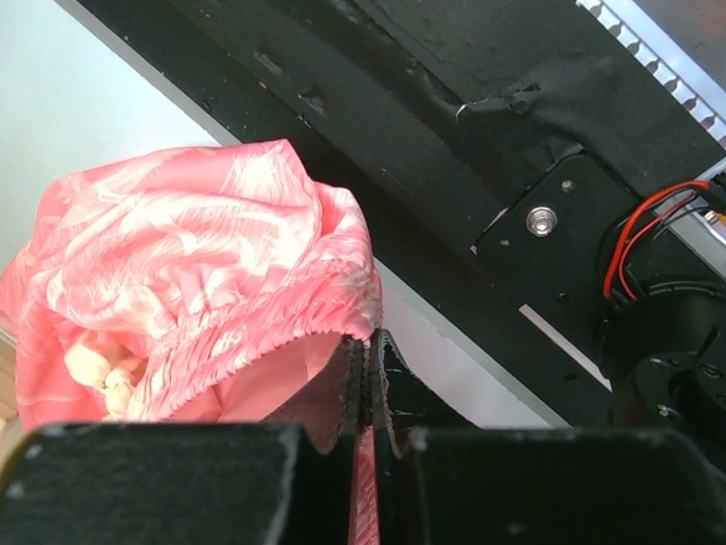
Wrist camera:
Query: Where in the image do you see an elastic waistband, and how far from the camera (in centimeters)?
Result: column 284, row 318, 16 centimetres
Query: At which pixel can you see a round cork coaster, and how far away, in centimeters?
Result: This photo doesn't show any round cork coaster.
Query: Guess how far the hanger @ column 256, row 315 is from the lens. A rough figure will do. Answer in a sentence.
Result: The camera can't see the hanger from here.
Query: Would you say pixel column 556, row 58 lies more than 8.9 centimetres from where the camera is?
Result: Yes.
Query: Please determine whether pixel column 700, row 71 is closer to the camera than pixel column 581, row 197.
Result: Yes.
